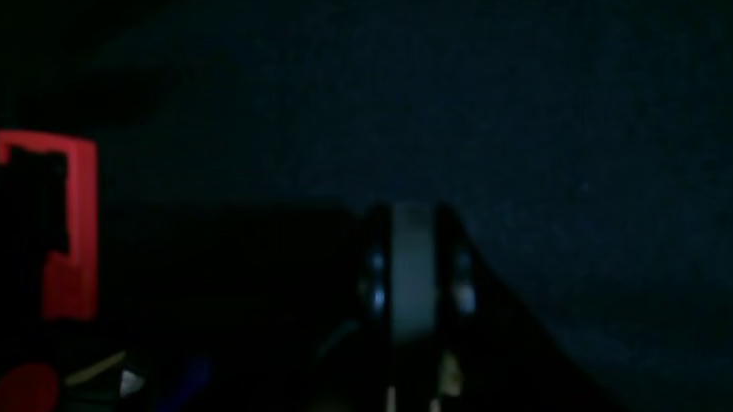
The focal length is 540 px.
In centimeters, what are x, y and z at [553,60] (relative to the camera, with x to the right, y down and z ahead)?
(3.9, -3.0, 11.6)

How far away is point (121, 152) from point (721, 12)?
0.480 feet

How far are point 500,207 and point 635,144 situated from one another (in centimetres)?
3.1

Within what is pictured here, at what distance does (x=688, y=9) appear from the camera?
106 millimetres

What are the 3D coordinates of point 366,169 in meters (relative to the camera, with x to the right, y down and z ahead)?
(0.000, -0.008, 0.133)

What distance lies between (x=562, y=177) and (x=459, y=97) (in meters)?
0.029

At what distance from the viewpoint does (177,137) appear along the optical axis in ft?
0.491

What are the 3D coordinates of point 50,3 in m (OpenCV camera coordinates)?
(-0.084, -0.054, 0.158)

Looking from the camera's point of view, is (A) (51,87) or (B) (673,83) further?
(A) (51,87)

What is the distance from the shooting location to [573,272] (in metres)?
0.118

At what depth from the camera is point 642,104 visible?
0.110 metres

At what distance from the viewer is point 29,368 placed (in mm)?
143

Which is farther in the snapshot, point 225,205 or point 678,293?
point 225,205

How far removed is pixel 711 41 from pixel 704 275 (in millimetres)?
47

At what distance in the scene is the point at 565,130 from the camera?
0.116 m

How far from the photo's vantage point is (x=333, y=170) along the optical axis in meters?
0.136

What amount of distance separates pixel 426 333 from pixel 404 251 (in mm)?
15

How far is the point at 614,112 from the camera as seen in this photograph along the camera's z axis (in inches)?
4.42

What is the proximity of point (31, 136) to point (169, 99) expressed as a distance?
40mm

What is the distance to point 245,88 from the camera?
142mm
